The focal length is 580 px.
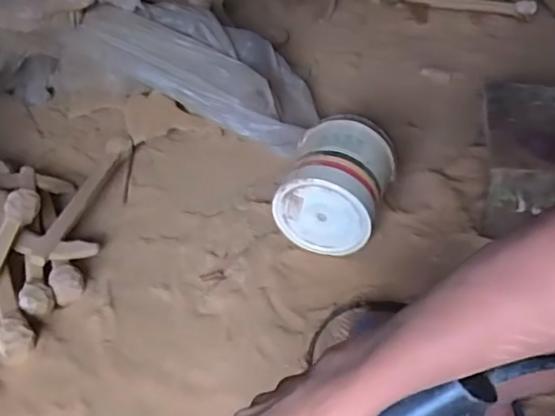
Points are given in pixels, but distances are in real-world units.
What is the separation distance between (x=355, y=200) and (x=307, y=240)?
0.458 feet

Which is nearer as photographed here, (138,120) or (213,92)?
(213,92)

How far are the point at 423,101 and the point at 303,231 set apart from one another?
0.614 metres

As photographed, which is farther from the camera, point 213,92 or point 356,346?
point 213,92

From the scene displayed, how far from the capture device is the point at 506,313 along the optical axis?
316 mm

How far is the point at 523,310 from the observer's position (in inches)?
12.29

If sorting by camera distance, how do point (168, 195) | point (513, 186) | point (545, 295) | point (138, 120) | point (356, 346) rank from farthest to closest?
point (138, 120) > point (168, 195) > point (513, 186) > point (356, 346) > point (545, 295)

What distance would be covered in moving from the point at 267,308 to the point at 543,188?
1.689 ft

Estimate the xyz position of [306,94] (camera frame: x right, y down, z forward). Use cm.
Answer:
(7.4, -27.9, 141.9)

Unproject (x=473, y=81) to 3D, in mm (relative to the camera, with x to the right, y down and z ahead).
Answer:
(530, -342, 1517)

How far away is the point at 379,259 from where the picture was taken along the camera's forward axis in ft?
3.320

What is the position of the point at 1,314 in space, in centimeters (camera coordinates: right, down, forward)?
(-42.3, 16.4, 95.5)

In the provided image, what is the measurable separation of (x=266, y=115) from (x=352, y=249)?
1.193 feet

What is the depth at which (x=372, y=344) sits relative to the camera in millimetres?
355

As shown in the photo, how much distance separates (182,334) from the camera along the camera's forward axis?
0.932 meters

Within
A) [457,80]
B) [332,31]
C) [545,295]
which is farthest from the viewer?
[332,31]

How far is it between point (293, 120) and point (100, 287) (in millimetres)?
530

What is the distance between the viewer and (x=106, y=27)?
46.39 inches

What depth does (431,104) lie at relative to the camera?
1.441m

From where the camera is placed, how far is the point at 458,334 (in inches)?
12.89

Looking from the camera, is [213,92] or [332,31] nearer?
[213,92]

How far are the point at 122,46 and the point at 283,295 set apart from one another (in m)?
0.602

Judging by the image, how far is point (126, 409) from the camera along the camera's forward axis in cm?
82.7
